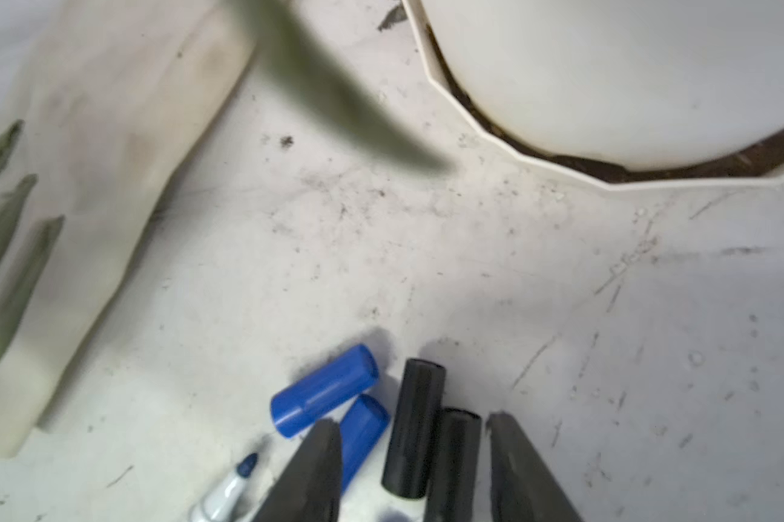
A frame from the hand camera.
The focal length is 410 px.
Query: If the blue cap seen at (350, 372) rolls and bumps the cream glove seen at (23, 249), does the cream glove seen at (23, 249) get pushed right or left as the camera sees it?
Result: Left.
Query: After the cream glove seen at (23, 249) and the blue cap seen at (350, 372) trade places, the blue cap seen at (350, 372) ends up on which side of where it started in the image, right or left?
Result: Left.
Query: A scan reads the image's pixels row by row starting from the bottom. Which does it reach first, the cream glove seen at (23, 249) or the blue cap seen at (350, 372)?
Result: The blue cap.
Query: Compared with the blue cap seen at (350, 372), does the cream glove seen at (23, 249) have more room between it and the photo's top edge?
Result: No.
